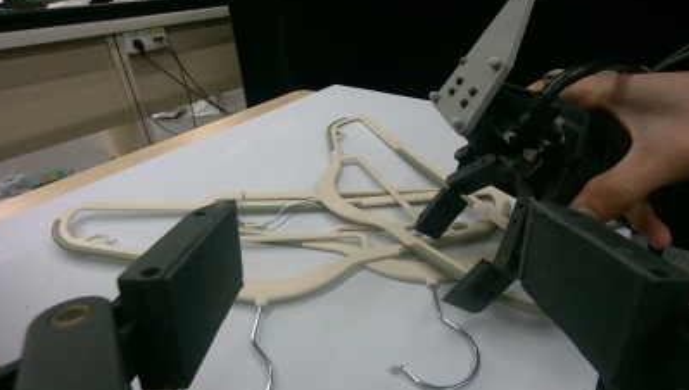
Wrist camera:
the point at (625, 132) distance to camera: 20 centimetres
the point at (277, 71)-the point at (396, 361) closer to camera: the point at (396, 361)
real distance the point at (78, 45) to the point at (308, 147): 132 centimetres
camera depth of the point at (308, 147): 48 centimetres
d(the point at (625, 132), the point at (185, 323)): 23 centimetres
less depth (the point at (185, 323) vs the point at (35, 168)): the point at (185, 323)
